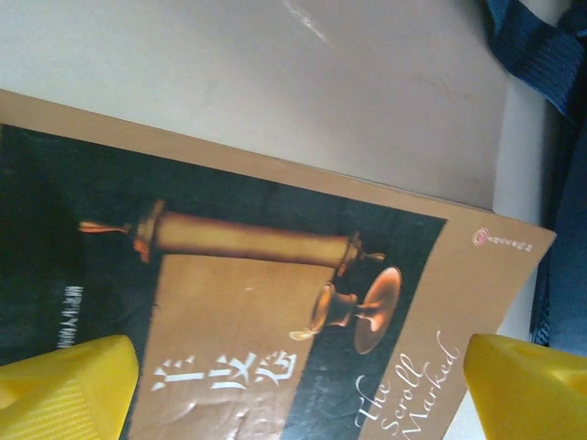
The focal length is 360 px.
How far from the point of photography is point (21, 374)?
0.237 ft

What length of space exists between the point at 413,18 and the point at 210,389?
0.151 metres

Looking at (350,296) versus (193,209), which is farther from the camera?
(350,296)

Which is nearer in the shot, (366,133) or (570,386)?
(570,386)

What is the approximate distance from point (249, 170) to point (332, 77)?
48 mm

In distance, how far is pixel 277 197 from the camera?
0.111m

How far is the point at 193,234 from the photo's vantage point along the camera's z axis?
4.04 inches

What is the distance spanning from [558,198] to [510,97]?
0.234ft

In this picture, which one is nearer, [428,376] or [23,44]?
[23,44]

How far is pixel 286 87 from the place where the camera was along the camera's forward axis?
0.388 ft

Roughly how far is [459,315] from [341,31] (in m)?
0.132

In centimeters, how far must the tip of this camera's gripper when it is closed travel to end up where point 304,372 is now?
5.0

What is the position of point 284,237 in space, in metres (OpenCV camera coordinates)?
(-0.003, 0.006, 0.116)

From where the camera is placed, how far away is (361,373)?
0.151 meters

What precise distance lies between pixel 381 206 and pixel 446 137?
0.179ft

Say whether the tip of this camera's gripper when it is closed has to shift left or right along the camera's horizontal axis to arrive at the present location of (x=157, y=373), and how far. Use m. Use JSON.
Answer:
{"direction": "left", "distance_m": 0.044}

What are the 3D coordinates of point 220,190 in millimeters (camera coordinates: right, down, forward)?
(-21, -8, 103)

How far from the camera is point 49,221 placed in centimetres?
8.6

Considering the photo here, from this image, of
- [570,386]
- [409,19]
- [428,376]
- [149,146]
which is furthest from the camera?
[428,376]

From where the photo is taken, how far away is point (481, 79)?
0.514 ft

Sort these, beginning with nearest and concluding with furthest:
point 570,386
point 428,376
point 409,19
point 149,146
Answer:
point 570,386 → point 149,146 → point 409,19 → point 428,376

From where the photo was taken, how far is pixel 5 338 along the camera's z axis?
0.088 metres

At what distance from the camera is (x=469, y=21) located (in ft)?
0.476

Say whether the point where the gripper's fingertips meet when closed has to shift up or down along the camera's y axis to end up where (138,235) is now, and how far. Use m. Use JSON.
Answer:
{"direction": "up", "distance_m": 0.031}

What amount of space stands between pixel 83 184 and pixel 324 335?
95 mm

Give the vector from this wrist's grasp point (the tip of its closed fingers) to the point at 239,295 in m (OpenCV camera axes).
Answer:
(-0.019, -0.011, 0.021)

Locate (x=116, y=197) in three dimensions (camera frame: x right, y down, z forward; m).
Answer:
(-0.045, -0.006, 0.092)
